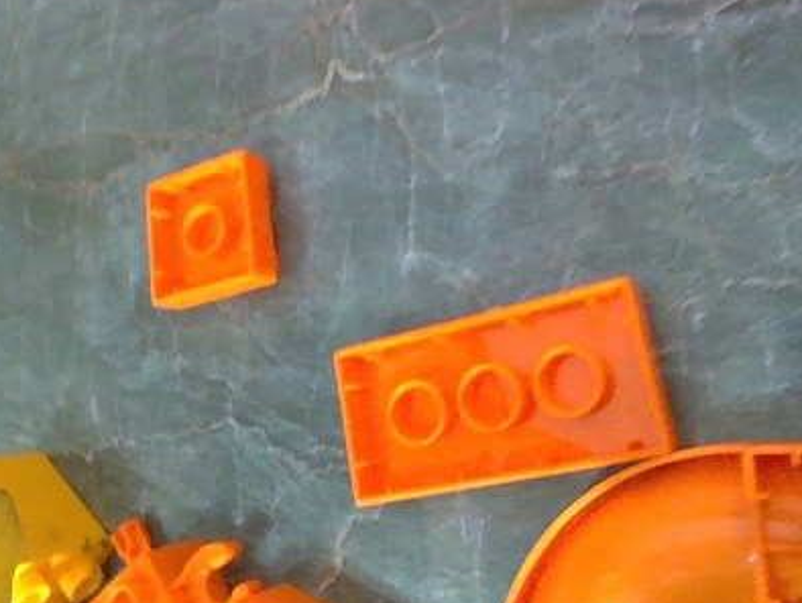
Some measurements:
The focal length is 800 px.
<question>Sorting detections by x descending, would the orange arch come before or after an object sitting exactly at the image centre? Return JSON.</question>
<answer>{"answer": "before"}</answer>
<question>To drag the orange arch toward the centre of the photo, which way should it be pulled, right or left? Return JSON.</question>
<answer>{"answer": "left"}</answer>
<question>In a NumPy image array indexed as img[row, col] with row 0 at the top, is the row index of the orange square larger than that of the orange arch? Return JSON.</question>
<answer>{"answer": "no"}</answer>
